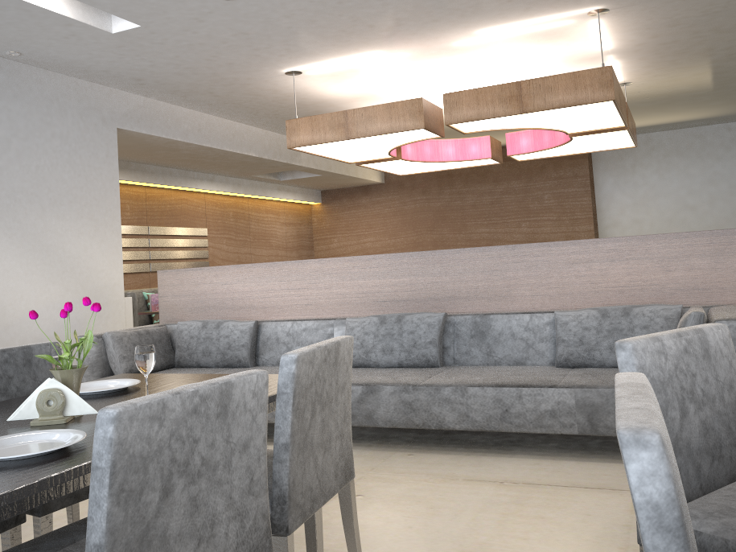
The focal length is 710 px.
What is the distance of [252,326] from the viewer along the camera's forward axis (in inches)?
182

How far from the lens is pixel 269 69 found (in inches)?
212

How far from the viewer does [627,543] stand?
2366 millimetres

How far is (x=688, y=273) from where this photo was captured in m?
3.78

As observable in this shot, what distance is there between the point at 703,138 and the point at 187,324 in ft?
25.1

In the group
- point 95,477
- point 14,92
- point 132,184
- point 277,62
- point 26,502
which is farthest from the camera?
point 132,184

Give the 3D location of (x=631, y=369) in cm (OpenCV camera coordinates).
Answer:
(51, 18, 140)

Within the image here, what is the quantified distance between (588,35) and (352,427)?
3238 mm

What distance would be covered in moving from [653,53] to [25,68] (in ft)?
15.7

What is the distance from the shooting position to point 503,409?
3369mm

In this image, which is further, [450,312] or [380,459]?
[450,312]

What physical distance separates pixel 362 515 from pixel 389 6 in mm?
2917

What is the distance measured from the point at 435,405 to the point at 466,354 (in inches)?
25.5

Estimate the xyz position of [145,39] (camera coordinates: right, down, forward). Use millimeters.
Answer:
(-1446, -1534, 4482)

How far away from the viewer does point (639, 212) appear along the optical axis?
981cm

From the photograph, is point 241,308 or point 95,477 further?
point 241,308

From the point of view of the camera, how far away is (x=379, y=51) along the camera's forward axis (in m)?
5.12

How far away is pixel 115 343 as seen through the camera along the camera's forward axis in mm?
4423

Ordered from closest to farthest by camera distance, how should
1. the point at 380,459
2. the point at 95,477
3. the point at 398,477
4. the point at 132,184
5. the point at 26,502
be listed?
1. the point at 95,477
2. the point at 26,502
3. the point at 398,477
4. the point at 380,459
5. the point at 132,184

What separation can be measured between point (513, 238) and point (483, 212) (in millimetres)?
569

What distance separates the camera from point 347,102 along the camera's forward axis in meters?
6.66

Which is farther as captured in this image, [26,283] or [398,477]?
[26,283]

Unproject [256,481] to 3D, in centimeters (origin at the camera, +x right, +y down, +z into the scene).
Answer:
(-20, 38, 133)
